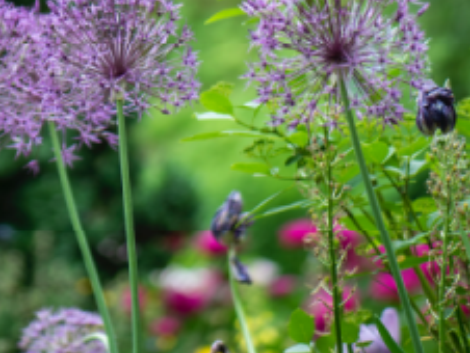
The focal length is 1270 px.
In three-dimensional space, how far apart are the thin upright stalk at (402,297) and the allium flower globe at (335,42) in mm? -> 163 mm
How far off is the thin upright stalk at (402,297) from whoever took this picture in mm? -> 749 mm
